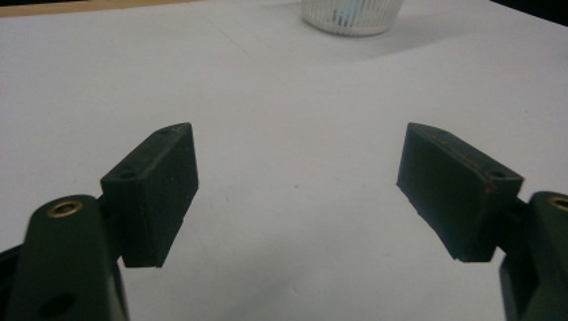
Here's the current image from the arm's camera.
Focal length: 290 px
**Question:** Estimate, in the real 3D scene, the distance from the spot at pixel (407, 305) to the spot at pixel (83, 147). Measure in inches.
**Answer:** approx. 8.1 inches

**Question:** Can you measure the spot at pixel (284, 262) to the spot at pixel (122, 202)? Measure in inches.
**Answer:** approx. 3.6 inches

**Question:** i need the depth for the spot at pixel (284, 262)
Measure in inches.
**Answer:** approx. 5.7 inches

**Question:** Estimate how far from the lens the spot at pixel (83, 147) is. Measure in inches.
**Answer:** approx. 7.2 inches

**Question:** Which is at less depth: the spot at pixel (122, 202) or the spot at pixel (264, 139)?
**Answer:** the spot at pixel (122, 202)

